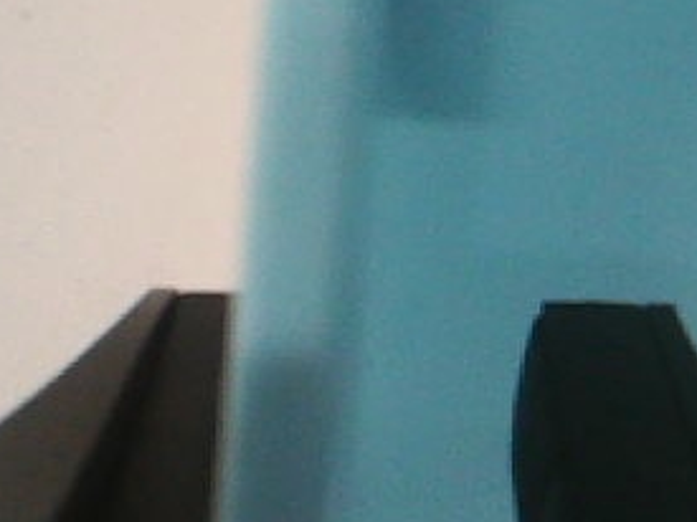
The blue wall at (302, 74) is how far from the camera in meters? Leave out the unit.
0.205

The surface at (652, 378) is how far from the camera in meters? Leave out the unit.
0.105

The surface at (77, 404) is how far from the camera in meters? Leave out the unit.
0.096

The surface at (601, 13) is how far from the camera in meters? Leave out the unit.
0.191

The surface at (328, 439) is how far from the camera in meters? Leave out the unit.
0.206

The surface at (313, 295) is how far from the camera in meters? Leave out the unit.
0.203

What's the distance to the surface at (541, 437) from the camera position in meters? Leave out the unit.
0.103

